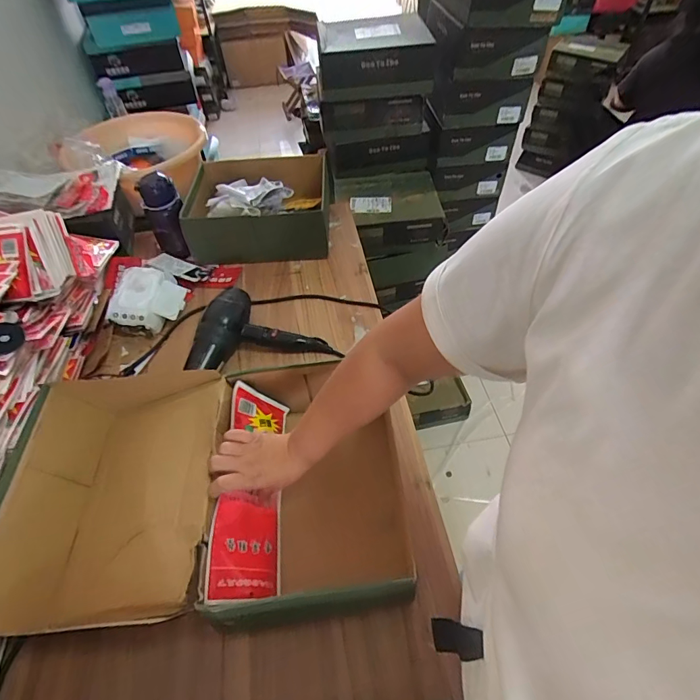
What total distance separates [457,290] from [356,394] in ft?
0.66

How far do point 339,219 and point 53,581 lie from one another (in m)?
0.94

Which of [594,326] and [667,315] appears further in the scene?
[594,326]

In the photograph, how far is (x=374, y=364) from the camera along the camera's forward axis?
44.2cm

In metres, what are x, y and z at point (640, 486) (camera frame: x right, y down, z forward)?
(0.125, 0.059, 0.182)

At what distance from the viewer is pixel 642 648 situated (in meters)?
0.17

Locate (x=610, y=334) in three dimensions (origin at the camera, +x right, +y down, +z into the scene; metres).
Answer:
(0.123, -0.007, 0.200)

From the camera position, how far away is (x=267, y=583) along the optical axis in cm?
54.6

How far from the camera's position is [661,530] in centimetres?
17.4

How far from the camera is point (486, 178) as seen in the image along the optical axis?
1501 millimetres

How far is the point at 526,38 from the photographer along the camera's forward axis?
118.2 centimetres

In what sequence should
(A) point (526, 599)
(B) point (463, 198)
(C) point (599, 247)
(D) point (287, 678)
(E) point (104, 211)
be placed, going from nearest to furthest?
(C) point (599, 247) → (A) point (526, 599) → (D) point (287, 678) → (E) point (104, 211) → (B) point (463, 198)

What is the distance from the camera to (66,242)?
2.711ft

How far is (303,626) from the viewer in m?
0.55

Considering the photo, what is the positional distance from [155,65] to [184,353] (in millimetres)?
1573

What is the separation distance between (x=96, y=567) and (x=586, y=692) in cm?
62.1

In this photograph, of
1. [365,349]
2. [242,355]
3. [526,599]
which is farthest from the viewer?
[242,355]

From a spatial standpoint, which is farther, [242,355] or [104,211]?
[104,211]

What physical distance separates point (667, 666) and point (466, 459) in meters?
1.34

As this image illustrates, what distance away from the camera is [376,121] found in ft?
4.44

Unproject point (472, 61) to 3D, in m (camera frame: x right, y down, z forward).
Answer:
(0.350, -0.825, 1.209)

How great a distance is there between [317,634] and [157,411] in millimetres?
413

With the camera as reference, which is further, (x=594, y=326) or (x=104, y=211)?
(x=104, y=211)
